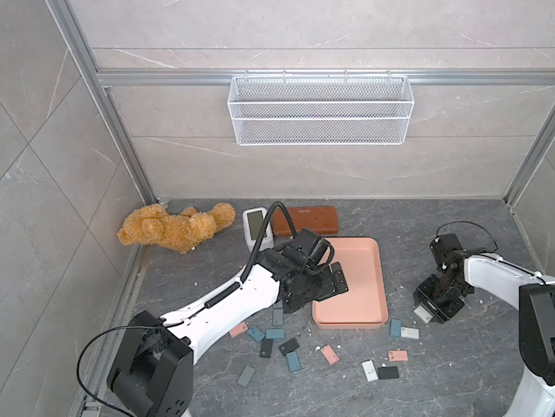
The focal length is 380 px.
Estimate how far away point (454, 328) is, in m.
0.957
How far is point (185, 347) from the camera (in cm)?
44.9
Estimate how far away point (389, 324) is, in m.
0.954
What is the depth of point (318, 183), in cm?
122.1
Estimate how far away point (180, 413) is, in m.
0.494
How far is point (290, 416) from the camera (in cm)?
82.3
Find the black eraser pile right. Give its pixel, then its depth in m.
(289, 346), 0.921 m
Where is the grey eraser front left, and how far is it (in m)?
(245, 375), 0.874 m
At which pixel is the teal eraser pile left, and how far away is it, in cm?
(254, 332), 93.3 cm
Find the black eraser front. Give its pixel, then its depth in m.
(384, 372), 0.887 m
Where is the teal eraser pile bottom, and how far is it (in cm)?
(294, 362), 88.9 cm
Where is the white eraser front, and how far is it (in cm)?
(368, 367), 88.1 cm
